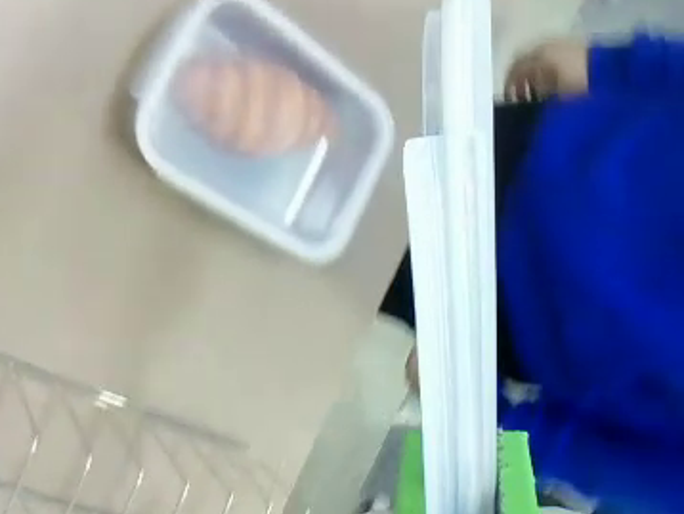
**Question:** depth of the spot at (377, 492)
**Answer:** around 1.96 m

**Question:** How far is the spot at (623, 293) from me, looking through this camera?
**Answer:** around 0.57 m

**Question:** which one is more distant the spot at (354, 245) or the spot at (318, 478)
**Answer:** the spot at (318, 478)

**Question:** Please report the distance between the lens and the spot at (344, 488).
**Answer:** around 1.88 m

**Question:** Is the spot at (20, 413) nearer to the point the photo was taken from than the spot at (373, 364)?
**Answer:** yes

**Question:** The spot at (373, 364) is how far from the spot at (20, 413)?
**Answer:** around 1.47 m

